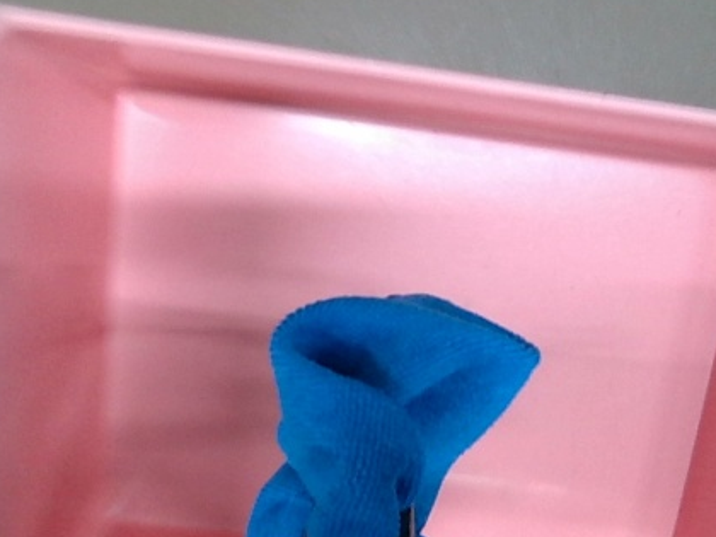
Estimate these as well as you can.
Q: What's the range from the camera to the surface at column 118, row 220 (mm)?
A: 308 millimetres.
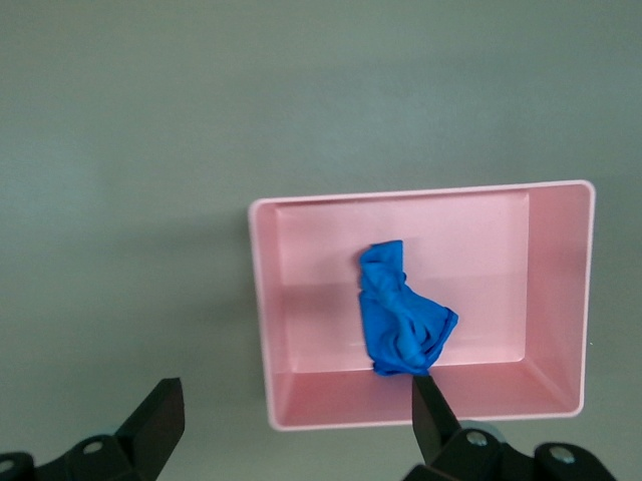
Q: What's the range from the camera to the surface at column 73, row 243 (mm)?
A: 467 millimetres.
